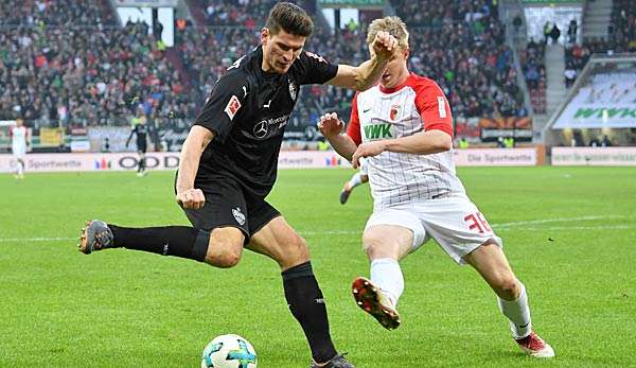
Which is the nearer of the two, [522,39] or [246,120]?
[246,120]

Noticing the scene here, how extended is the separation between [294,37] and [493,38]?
1809 inches

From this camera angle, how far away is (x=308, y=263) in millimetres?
6500

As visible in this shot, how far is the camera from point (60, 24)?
155ft

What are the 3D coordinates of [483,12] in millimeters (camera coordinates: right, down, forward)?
(7993, -8274, 51781)

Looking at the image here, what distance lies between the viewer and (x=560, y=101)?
49438mm

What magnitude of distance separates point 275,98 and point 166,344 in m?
1.93

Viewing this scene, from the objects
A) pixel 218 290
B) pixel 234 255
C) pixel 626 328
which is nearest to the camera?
pixel 234 255

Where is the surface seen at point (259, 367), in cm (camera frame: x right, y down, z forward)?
(-35, 110, 643)

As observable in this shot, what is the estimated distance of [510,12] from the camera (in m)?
51.7

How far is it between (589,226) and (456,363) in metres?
10.1

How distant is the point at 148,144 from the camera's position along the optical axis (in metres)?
42.3

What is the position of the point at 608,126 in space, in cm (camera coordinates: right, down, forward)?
(1248, -246, 4609)

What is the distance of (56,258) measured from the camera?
1246cm

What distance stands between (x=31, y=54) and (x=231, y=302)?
38.9 m

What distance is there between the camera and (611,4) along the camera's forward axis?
2031 inches

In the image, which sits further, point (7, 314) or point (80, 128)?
point (80, 128)

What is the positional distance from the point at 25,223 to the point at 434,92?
11.9 m

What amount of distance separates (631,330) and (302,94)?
128 feet

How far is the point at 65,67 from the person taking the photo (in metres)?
45.2

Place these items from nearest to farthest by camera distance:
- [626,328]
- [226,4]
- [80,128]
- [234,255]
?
[234,255]
[626,328]
[80,128]
[226,4]

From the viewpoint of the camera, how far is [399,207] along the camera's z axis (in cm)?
671

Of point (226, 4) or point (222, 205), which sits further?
point (226, 4)
